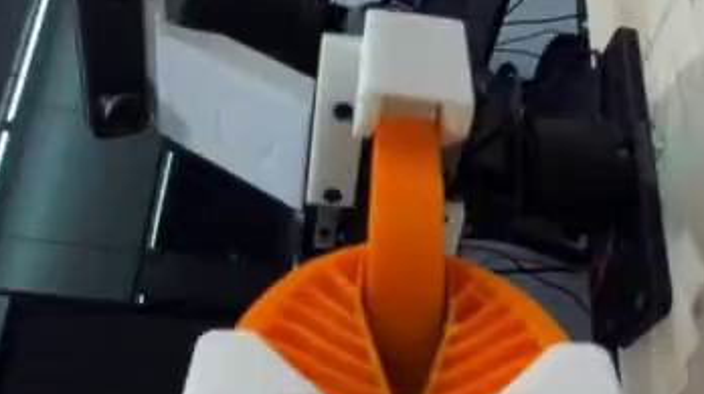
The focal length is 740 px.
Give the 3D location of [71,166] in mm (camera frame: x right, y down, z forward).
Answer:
(-1118, -120, 3029)

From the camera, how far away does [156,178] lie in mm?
3093

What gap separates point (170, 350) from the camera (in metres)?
1.831

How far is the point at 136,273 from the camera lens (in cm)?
296.0

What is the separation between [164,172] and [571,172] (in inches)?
110.52

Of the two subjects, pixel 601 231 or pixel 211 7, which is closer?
pixel 211 7

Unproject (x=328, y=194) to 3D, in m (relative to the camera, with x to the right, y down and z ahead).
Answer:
(-0.009, -0.001, 0.299)

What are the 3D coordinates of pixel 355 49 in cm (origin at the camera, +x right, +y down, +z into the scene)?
(0.1, -5.1, 25.7)

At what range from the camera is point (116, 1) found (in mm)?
320

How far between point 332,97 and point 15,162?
9.893ft

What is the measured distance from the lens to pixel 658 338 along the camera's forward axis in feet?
1.273

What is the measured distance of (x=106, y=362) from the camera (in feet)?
5.865

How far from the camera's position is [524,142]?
0.417 metres

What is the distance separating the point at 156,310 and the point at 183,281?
45.39 inches

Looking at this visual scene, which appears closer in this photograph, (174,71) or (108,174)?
(174,71)

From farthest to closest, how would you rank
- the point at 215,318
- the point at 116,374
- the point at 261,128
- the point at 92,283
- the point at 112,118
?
1. the point at 92,283
2. the point at 215,318
3. the point at 116,374
4. the point at 112,118
5. the point at 261,128

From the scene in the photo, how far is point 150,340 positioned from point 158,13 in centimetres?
162.0

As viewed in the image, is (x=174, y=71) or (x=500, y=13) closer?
(x=174, y=71)

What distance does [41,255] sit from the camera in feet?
9.532

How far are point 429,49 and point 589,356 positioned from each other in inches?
4.70

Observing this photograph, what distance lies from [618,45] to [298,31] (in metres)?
0.226

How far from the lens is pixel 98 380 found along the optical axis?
69.53 inches

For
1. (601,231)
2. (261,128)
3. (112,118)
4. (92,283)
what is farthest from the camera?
(92,283)
